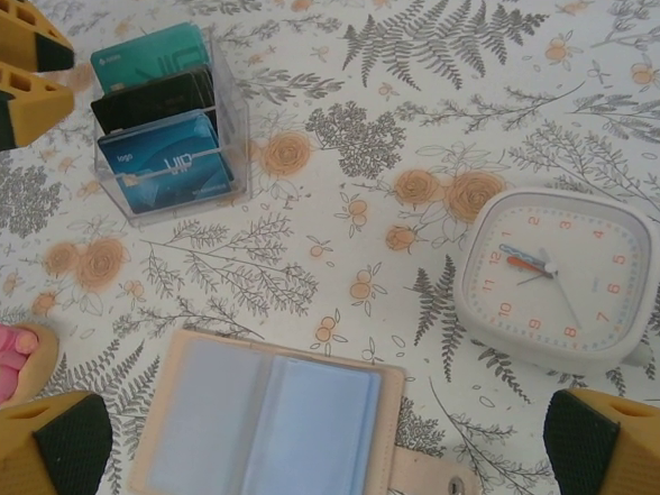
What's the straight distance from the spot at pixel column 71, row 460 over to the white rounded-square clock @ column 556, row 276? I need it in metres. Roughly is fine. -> 0.23m
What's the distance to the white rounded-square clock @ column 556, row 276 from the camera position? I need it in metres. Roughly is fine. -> 0.23m
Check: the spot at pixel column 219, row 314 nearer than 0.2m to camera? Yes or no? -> no
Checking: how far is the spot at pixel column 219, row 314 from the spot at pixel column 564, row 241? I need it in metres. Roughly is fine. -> 0.22m
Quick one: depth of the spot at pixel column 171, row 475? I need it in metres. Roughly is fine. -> 0.27m
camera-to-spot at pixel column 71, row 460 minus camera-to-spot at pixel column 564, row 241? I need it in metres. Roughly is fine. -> -0.16m
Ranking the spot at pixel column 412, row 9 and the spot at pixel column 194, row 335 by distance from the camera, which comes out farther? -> the spot at pixel column 412, row 9
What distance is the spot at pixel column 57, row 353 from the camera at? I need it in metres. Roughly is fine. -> 0.33m
